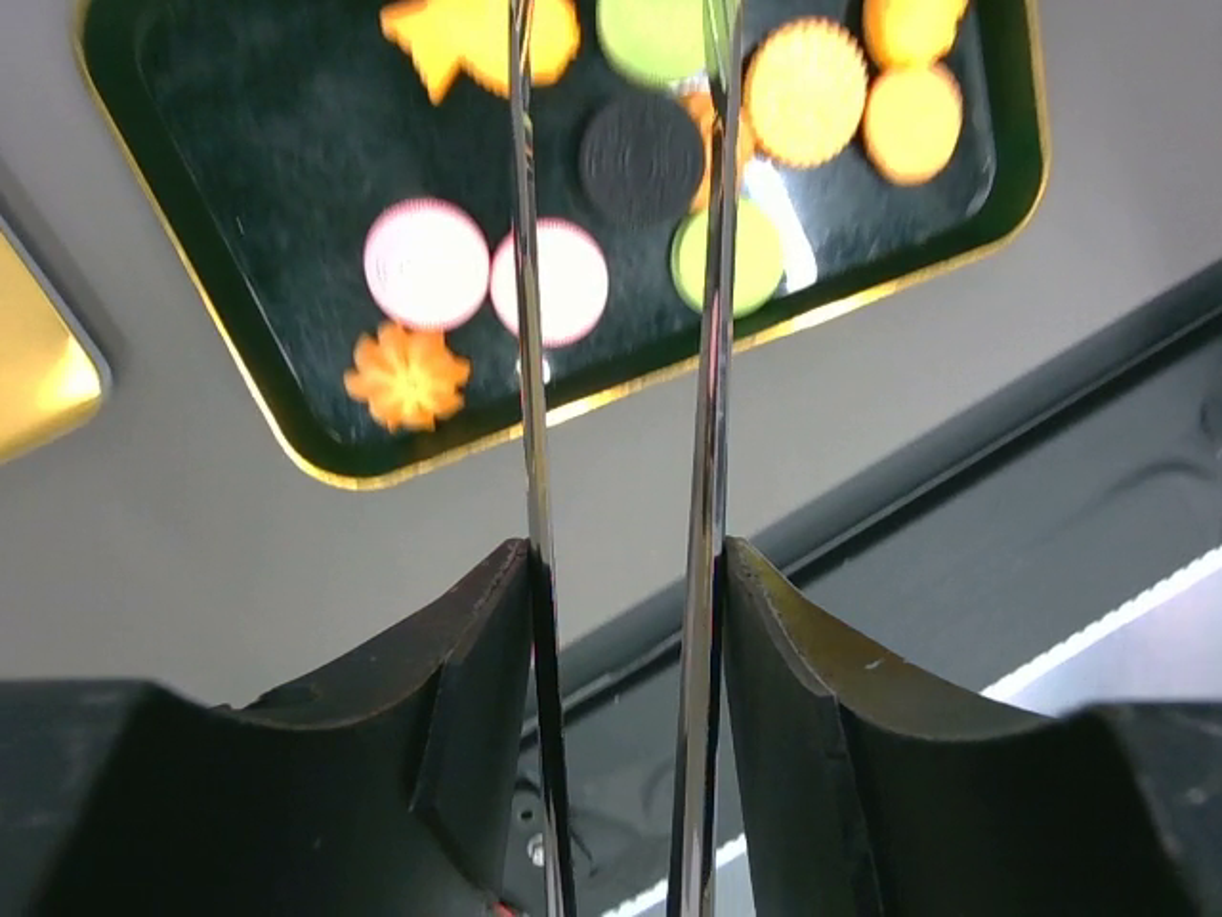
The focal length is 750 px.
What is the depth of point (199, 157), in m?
0.254
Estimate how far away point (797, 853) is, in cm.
8.0
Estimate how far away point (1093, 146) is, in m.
0.320
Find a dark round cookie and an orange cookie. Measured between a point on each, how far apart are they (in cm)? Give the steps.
Dark round cookie: pixel (642, 148), depth ~ 27.7 cm
Orange cookie: pixel (804, 94), depth ~ 27.5 cm
Offset across the image ~ 6.3 cm
Depth offset = 27.7 - 27.5 = 0.2 cm
Straight-line distance = sqrt(offset across the image**2 + depth offset**2) = sqrt(6.3**2 + 0.2**2) = 6.3 cm
